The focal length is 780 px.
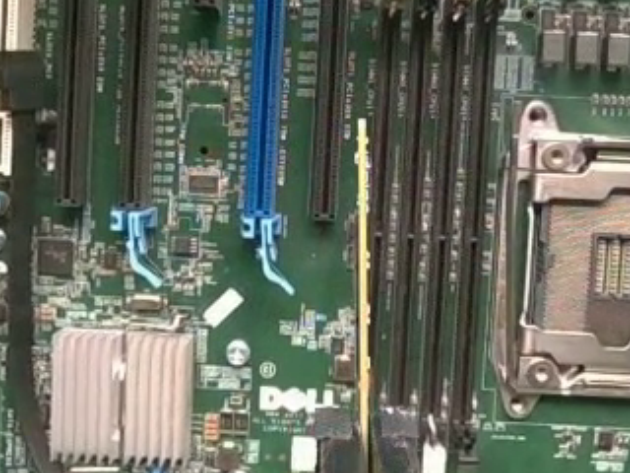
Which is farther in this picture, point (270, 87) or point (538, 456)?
point (538, 456)

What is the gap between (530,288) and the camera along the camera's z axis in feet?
0.83

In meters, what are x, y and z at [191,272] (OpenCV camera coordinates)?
(-0.040, 0.012, 0.256)

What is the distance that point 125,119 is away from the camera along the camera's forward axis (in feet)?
0.81

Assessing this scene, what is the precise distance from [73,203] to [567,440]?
17.8 cm

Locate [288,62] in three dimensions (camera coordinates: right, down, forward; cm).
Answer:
(-0.9, -5.6, 24.7)

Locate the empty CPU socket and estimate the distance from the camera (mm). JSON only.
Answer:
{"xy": [609, 259], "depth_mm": 252}

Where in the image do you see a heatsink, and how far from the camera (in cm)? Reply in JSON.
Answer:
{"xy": [121, 393], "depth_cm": 25.4}

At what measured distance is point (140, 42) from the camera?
9.39 inches

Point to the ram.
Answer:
(365, 288)

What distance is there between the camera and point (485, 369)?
10.14 inches

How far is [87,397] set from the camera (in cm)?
25.2

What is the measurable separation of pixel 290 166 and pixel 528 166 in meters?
0.08

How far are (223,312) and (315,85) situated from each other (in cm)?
8.0

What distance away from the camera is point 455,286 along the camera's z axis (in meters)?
0.25

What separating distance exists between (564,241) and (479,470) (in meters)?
0.08

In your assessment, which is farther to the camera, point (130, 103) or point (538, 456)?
point (538, 456)

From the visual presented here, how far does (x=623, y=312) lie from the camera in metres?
0.25

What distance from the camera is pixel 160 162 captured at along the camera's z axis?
0.25 metres
